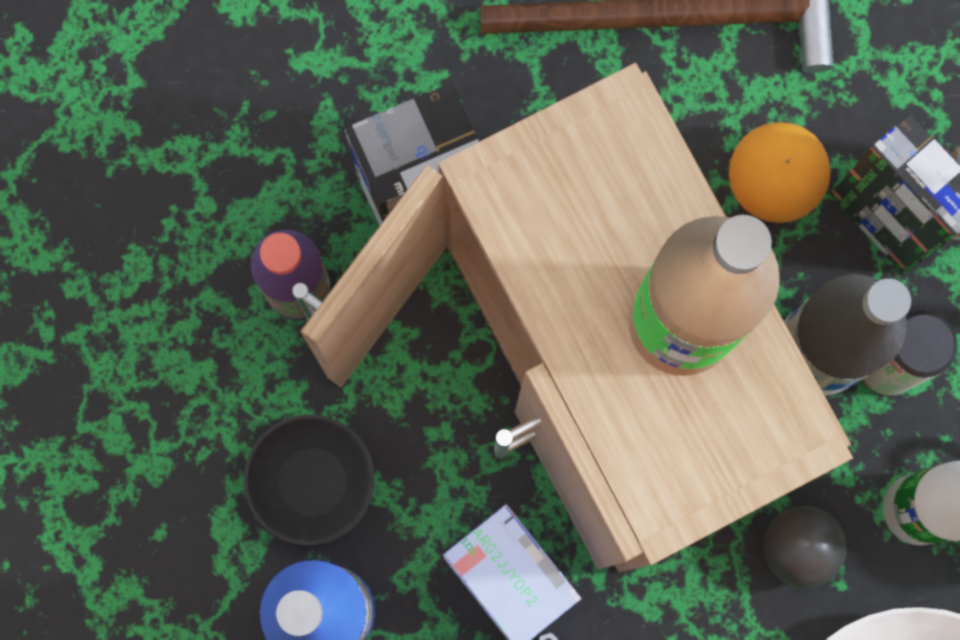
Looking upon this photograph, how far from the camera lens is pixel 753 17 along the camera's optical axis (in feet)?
5.453

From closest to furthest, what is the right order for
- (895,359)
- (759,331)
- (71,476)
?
(759,331) < (895,359) < (71,476)

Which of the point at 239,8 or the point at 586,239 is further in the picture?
the point at 239,8

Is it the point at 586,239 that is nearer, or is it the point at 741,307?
the point at 741,307

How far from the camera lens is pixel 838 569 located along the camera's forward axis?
156.8cm

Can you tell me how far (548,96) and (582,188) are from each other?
1.038 ft

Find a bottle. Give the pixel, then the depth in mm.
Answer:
(850, 329), 1408 mm

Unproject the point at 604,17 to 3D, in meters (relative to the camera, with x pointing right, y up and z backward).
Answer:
(0.107, 0.259, -1.657)

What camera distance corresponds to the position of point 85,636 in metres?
1.600

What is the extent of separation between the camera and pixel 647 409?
4.425 ft

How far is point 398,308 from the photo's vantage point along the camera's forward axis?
64.11 inches

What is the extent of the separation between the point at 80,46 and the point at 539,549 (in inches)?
23.79

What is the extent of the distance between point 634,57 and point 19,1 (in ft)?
1.758

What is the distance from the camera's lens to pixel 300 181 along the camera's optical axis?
5.441 feet

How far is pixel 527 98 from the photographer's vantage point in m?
1.671

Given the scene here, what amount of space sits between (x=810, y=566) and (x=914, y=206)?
29.9 cm

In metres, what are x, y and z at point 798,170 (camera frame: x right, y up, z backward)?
(0.261, 0.123, -1.586)

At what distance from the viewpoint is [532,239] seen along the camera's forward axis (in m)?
1.366
